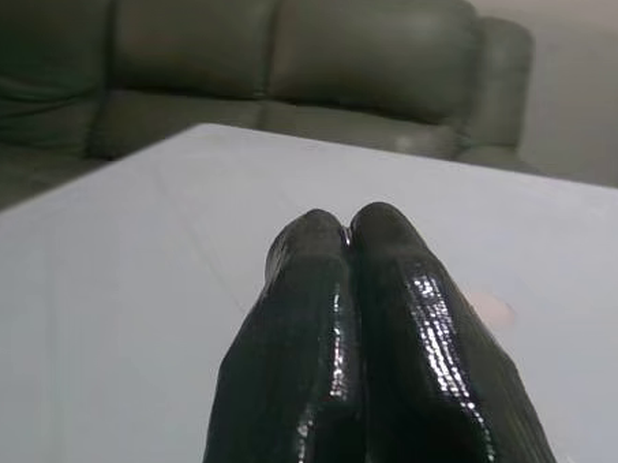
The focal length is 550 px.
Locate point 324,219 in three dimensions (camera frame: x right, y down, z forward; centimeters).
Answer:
(0.3, -0.2, 9.6)

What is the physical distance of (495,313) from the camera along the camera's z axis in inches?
14.88

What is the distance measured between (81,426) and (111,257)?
0.17m

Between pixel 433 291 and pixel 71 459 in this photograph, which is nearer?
pixel 433 291

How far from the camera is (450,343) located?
0.212ft

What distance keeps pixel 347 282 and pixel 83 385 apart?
23.9 cm

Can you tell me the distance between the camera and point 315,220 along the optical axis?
0.09m

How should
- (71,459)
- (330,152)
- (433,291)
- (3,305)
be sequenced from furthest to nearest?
1. (330,152)
2. (3,305)
3. (71,459)
4. (433,291)

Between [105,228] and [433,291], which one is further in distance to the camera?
[105,228]

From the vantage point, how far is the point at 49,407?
25.6cm

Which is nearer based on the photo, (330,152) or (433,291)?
(433,291)

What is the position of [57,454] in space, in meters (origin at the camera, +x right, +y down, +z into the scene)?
(-0.105, 0.093, 0.234)

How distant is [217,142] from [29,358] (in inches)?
22.85

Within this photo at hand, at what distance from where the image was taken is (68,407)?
0.846ft

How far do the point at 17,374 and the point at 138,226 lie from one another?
191 mm

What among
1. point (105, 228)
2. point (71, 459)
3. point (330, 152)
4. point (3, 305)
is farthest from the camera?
point (330, 152)

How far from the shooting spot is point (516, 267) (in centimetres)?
45.3

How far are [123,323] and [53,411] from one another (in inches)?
2.97

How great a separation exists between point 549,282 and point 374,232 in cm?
39.0

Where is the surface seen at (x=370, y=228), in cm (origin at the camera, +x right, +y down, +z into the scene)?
(1.0, 0.0, 8.9)

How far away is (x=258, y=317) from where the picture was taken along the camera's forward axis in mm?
68

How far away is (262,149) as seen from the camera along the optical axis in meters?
0.82

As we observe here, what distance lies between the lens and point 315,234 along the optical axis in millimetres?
85
